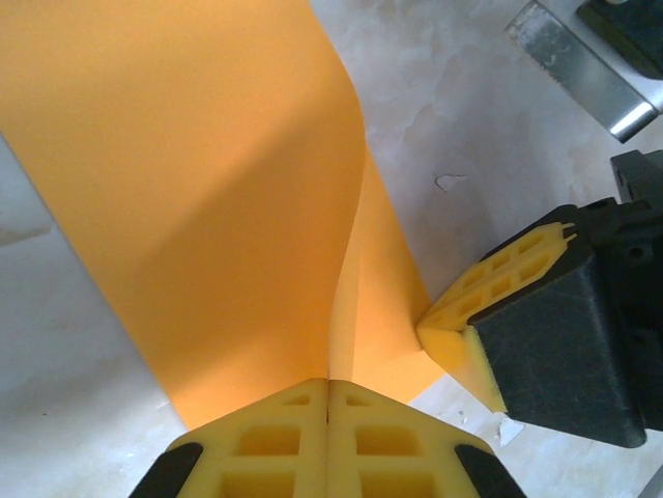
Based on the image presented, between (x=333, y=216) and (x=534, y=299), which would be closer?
(x=534, y=299)

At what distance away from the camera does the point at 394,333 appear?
0.154 meters

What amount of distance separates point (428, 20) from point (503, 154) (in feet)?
0.206

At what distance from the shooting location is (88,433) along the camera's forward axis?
0.373 feet

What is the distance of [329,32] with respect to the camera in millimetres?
139

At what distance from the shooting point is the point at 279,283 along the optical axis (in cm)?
13.5

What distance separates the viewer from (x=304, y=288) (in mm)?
139

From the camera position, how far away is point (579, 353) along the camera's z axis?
0.109 m

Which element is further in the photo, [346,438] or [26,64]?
[26,64]

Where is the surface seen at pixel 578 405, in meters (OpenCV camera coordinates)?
(0.072, 0.043, 0.115)

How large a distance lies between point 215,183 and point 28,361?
0.230 feet

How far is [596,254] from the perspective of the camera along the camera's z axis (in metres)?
0.104

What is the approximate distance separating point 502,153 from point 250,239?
0.116m

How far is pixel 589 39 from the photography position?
88mm

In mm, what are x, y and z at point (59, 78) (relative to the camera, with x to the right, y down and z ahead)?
(-71, -46, 107)

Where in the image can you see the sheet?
(207, 188)

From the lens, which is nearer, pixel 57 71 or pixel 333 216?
pixel 57 71

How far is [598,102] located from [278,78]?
0.296ft

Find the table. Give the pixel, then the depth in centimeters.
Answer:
[465,125], 16.5 centimeters
